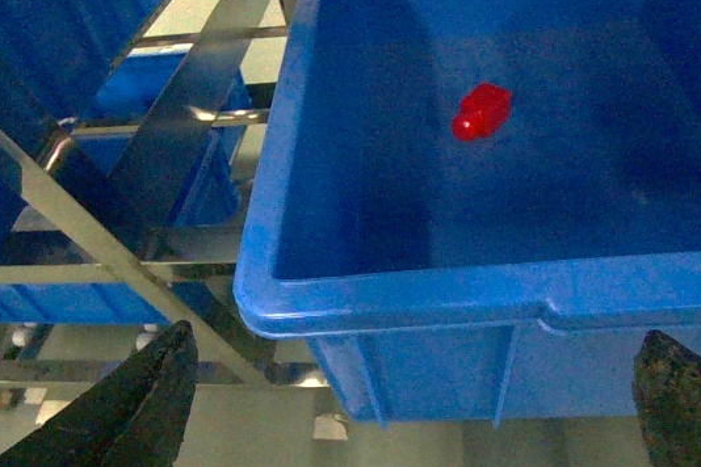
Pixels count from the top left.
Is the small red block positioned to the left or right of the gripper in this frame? right
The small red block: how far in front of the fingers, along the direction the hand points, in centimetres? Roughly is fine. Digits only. 40
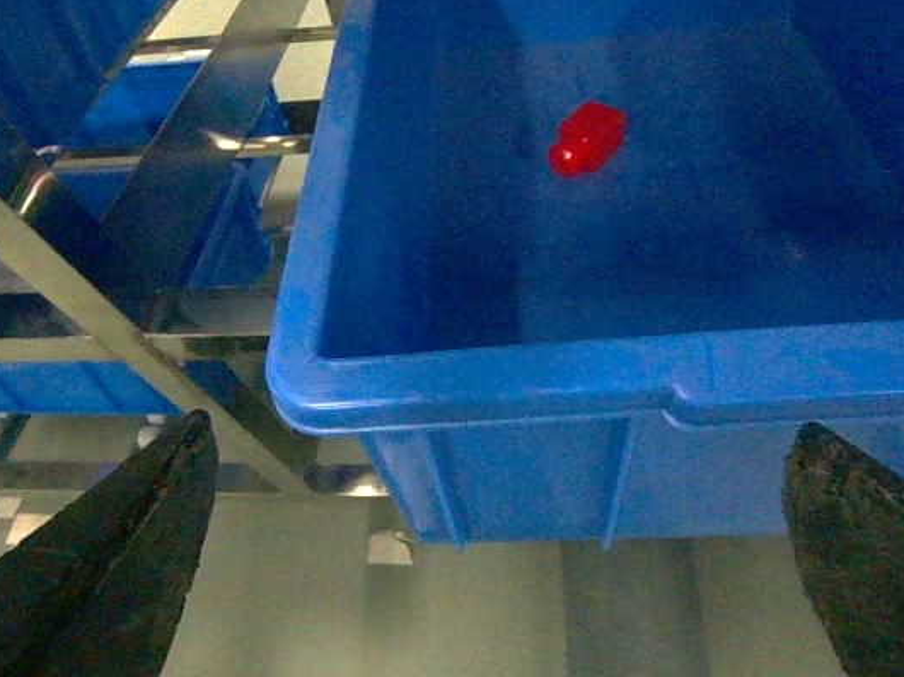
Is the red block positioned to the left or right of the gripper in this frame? right
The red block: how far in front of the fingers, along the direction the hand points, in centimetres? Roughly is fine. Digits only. 40
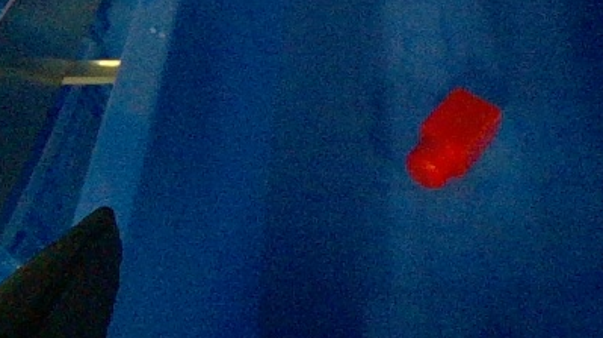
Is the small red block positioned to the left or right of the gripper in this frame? right
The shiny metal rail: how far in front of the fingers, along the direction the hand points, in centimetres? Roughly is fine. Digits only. 31
